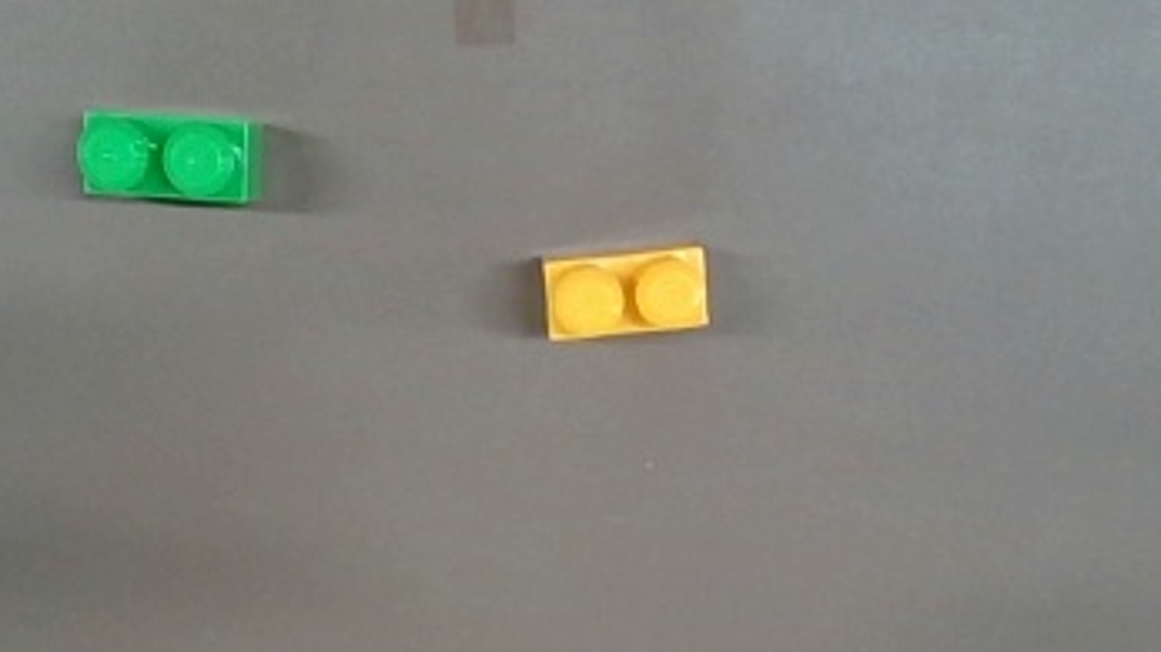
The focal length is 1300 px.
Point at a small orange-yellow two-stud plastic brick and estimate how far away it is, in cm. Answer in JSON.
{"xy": [620, 295], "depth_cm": 49.7}
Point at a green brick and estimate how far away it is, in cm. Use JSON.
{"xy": [135, 155], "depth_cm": 47.8}
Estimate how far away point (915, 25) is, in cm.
51.6
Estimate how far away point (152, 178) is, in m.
0.487
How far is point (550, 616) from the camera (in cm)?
57.6
